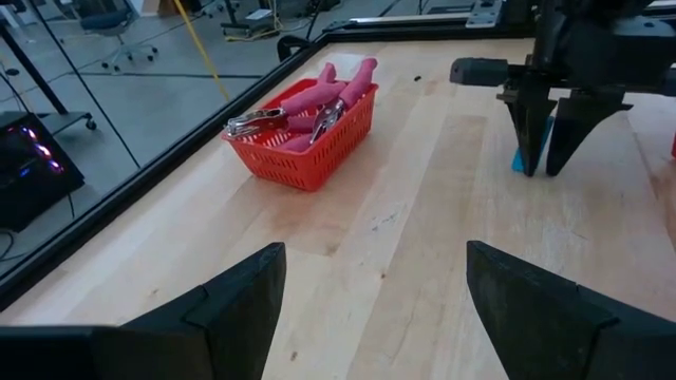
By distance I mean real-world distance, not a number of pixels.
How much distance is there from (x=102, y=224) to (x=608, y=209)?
1.558ft

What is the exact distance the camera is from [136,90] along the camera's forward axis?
11.140ft

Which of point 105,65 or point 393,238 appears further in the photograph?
point 105,65

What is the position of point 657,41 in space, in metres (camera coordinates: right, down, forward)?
(0.194, -0.093, 0.208)

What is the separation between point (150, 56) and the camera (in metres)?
4.125

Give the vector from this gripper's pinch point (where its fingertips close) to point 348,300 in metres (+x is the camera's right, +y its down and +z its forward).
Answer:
(-0.005, 0.057, 0.136)

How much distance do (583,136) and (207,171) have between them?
38.6cm

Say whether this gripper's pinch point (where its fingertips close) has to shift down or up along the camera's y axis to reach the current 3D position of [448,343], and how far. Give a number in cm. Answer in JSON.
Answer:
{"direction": "down", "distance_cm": 7.4}

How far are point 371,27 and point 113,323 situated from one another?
67.2 cm

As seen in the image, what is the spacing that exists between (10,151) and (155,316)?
2.497m

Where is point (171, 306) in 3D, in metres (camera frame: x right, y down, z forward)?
(-0.033, 0.022, 0.066)

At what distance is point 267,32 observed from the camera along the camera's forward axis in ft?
13.739

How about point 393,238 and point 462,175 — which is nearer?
point 393,238

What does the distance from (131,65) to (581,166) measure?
4.806 m

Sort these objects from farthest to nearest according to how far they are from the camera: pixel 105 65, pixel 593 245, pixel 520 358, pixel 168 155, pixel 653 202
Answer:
pixel 105 65
pixel 168 155
pixel 653 202
pixel 593 245
pixel 520 358

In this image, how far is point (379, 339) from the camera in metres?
0.220

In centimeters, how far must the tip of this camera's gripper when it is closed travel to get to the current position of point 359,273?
15.7

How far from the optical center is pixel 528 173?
312 mm

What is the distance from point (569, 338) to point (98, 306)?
1.079 feet

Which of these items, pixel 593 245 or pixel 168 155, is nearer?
pixel 593 245

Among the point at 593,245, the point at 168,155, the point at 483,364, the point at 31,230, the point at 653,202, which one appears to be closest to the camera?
the point at 483,364

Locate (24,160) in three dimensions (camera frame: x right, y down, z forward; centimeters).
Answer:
(-175.7, -18.4, 188.1)

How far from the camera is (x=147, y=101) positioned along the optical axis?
10.156 feet

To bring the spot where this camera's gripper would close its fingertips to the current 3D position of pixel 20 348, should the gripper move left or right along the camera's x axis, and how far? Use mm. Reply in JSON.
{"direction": "left", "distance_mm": 45}

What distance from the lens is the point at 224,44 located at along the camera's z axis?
4147 mm

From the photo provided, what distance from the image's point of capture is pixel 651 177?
289 millimetres

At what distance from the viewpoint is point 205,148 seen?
456mm
